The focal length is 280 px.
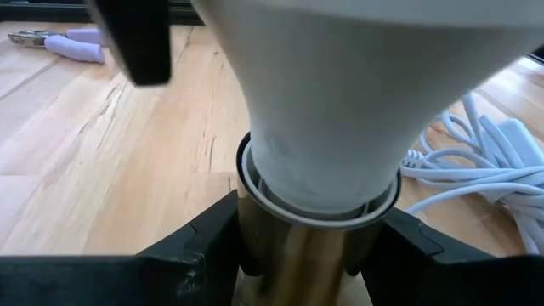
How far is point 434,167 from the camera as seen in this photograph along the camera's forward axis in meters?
0.171

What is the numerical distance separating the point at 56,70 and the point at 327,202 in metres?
0.332

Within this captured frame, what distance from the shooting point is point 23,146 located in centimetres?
18.5

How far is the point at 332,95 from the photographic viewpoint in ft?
0.151

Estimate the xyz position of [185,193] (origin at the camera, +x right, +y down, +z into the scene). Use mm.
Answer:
(-52, 22, 161)

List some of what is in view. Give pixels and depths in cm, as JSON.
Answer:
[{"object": "brass socket", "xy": [299, 254], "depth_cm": 7.3}]

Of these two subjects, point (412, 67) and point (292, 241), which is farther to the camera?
point (292, 241)

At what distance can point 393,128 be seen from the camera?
52mm

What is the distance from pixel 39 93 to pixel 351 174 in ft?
0.959

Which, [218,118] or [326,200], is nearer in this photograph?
[326,200]

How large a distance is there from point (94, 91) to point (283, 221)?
0.257 m

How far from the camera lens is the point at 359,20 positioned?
0.037m

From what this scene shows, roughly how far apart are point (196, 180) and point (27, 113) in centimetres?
16.2

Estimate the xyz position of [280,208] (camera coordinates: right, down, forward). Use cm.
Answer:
(0.2, 1.3, 6.8)

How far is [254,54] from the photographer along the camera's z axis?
0.151 ft

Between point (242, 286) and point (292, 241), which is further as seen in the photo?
point (242, 286)

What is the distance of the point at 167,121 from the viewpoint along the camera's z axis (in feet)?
0.708

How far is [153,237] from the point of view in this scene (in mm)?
138
